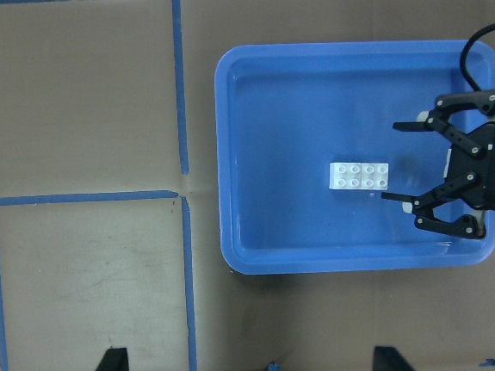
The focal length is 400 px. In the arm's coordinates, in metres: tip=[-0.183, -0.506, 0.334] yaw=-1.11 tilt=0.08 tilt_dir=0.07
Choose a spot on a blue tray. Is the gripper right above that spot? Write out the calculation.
Blue tray: pixel (300, 108)
Spot straight below the gripper: (226, 247)
Offset right in the image ≈ 0.095 m
Offset up in the image ≈ 0.166 m
Image right, in the arm's axes = (cos(yaw), sin(yaw)) = (cos(-1.11), sin(-1.11)) = (0.445, -0.896)
Image up, in the arm's axes = (-sin(yaw), cos(yaw)) = (0.896, 0.445)
Move = offset right * image right + offset up * image up = 0.095 * (0.445, -0.896) + 0.166 * (0.896, 0.445) = (0.191, -0.011) m
Target = tip + move = (-0.183, -0.506) + (0.191, -0.011) = (0.008, -0.517) m
Length of the move = sqrt(0.191^2 + (-0.011)^2) = 0.191 m
Lined up (within 0.02 m)? 0.191 >= 0.02, so no
